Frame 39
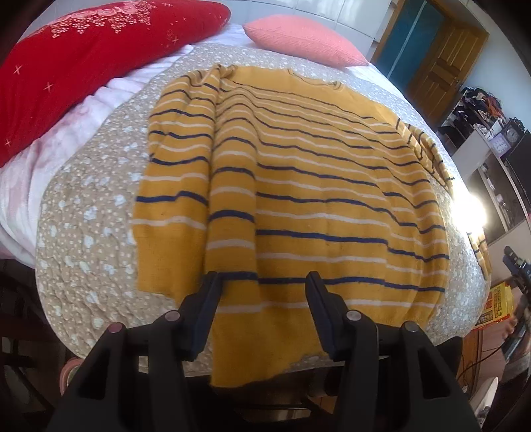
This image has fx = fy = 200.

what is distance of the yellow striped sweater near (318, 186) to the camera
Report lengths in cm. 20.6 centimetres.
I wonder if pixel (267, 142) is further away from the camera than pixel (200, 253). Yes.
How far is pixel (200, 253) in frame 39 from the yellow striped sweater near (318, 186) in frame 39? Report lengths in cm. 13.8 centimetres.
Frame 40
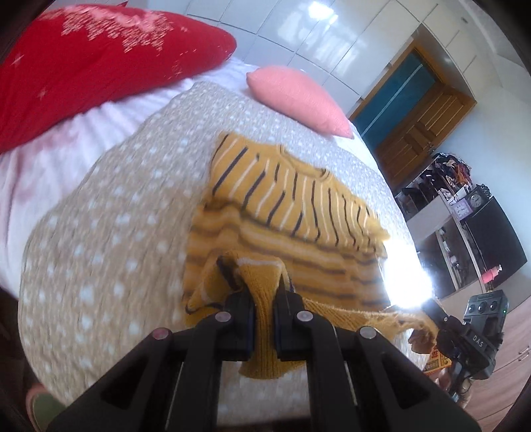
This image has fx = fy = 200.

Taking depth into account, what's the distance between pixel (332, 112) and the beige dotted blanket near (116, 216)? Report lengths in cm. 65.5 centimetres.
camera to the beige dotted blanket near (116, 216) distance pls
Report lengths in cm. 18.6 centimetres.
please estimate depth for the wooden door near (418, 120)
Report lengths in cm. 208.4 centimetres.
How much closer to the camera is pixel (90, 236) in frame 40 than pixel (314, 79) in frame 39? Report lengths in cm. 22.7 centimetres.
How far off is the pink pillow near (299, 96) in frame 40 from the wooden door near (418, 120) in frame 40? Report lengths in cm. 292.3 centimetres.
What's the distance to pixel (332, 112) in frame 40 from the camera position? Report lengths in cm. 57.4 centimetres.
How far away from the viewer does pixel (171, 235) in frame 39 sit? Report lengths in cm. 13.6 centimetres.
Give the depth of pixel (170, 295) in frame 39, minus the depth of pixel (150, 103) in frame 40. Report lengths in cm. -20.7 centimetres.
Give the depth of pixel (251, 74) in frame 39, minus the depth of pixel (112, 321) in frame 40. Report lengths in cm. 21.0 centimetres.
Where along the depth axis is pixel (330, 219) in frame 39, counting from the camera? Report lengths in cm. 18.4 centimetres.
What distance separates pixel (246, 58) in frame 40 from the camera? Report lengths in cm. 153.3 centimetres.
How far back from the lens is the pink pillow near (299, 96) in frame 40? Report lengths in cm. 54.0 centimetres.
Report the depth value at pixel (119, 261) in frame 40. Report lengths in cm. 16.1 centimetres.
